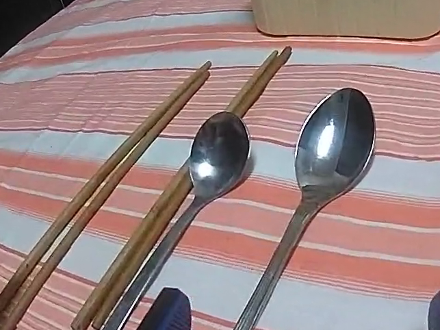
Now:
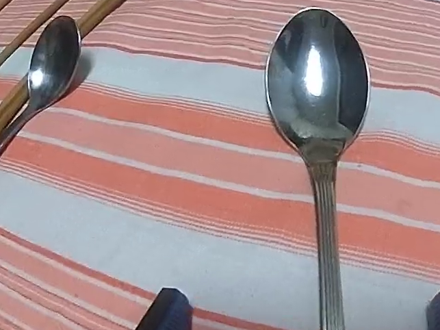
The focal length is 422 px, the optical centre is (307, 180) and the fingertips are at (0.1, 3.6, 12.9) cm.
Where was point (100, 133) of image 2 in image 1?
[284, 221]
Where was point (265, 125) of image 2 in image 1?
[431, 208]
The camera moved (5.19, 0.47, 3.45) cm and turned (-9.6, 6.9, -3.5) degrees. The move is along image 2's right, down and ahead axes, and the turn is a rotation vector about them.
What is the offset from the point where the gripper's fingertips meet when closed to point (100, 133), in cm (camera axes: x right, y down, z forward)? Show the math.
Match in image 1: (284, 221)
Lens distortion: too large to triangulate
Depth by eye ≈ 16.0 cm
Right of the camera ≈ -8.6 cm
Down from the camera ≈ -2.0 cm
Offset = (right, down, depth) − fingertips = (-8.6, -2.0, 16.0) − (0.1, 3.6, 12.9) = (-8.7, -5.6, 3.1) cm
Would the fingertips close on that exact spot? no
